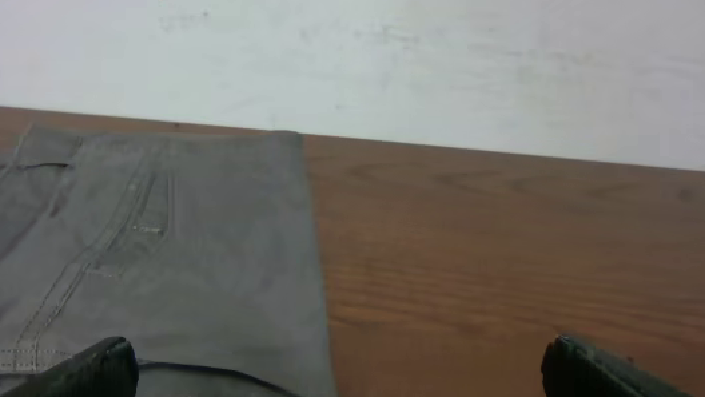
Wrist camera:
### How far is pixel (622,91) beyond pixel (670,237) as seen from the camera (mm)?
104

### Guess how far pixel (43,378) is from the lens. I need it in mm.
69

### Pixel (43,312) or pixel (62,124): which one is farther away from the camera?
pixel (62,124)

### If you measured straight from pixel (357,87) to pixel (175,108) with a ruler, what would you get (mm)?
242

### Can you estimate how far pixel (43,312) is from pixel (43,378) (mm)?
189

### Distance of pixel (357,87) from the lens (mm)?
567

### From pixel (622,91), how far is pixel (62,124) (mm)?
731

